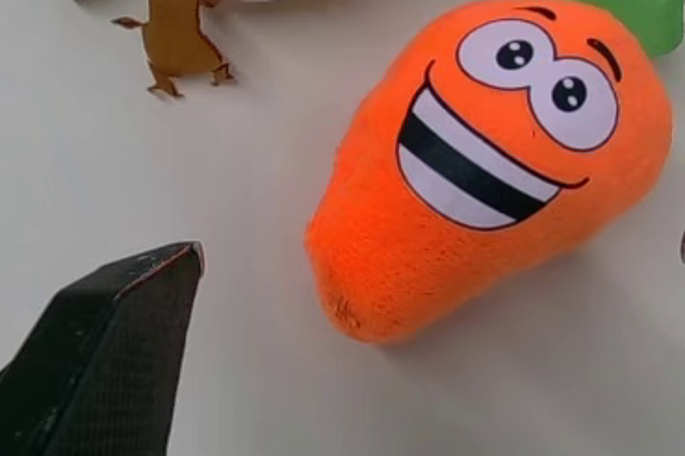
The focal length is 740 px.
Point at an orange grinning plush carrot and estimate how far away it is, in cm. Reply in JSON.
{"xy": [516, 128], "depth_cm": 15.2}
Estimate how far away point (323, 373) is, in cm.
16.8
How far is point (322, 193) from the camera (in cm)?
19.1
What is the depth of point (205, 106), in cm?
19.3
